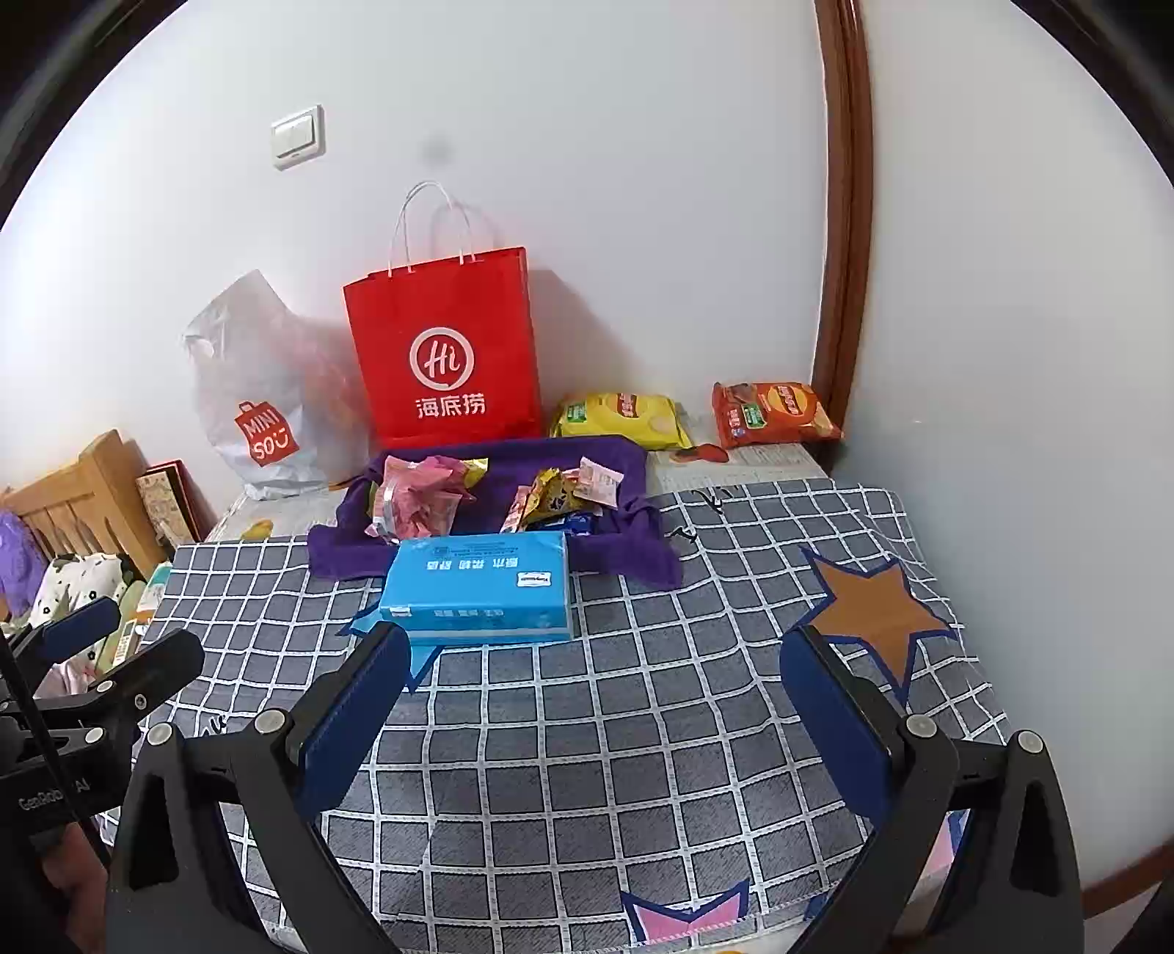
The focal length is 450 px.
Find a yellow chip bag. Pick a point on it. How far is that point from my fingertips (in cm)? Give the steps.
Where the fingertips would meet: pixel (600, 623), depth ≈ 12.9 cm
Yellow chip bag: pixel (646, 419), depth ≈ 62.2 cm
Ahead = object depth - fingertip depth = 62.2 - 12.9 = 49.3 cm
Right of the fingertips ≈ 6.7 cm
Down from the fingertips ≈ -14.7 cm
Distance = √(ahead² + right² + down²) = √(49.3² + 6.7² + (-14.7)²) = 51.9 cm
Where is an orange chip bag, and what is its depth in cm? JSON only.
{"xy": [768, 412], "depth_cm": 63.5}
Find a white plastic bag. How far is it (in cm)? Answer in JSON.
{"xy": [279, 385], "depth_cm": 46.2}
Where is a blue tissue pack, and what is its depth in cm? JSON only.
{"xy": [478, 588], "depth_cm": 34.7}
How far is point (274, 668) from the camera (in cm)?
32.8
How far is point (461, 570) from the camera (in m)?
0.360
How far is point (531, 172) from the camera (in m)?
0.477
